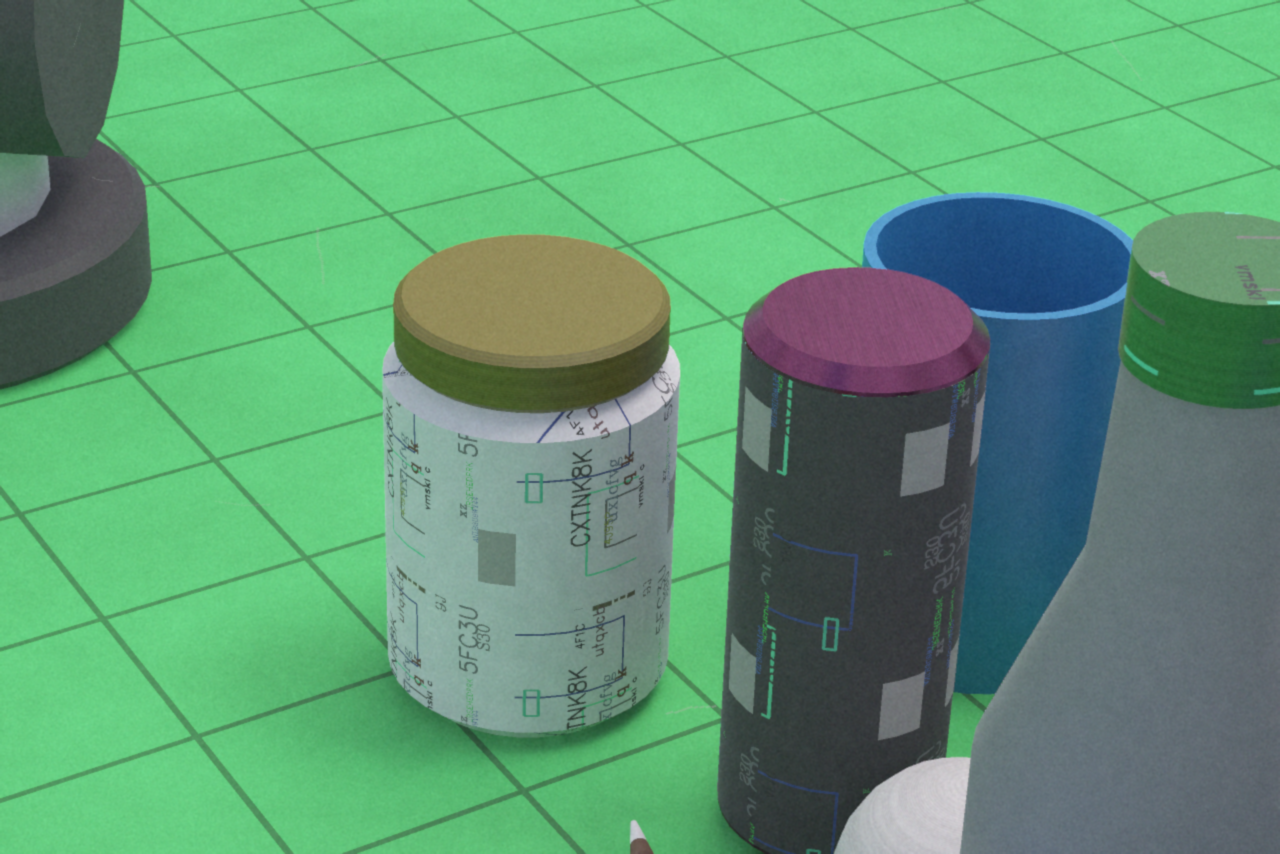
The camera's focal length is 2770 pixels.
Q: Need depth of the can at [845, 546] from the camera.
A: Approximately 59.0 cm.
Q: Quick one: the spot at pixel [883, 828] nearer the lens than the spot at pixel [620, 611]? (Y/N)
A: Y.
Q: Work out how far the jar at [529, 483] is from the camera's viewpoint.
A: Approximately 63.7 cm.
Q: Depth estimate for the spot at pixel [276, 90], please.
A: Approximately 101.4 cm.
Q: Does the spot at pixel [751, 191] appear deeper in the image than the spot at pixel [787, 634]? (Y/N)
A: Y.
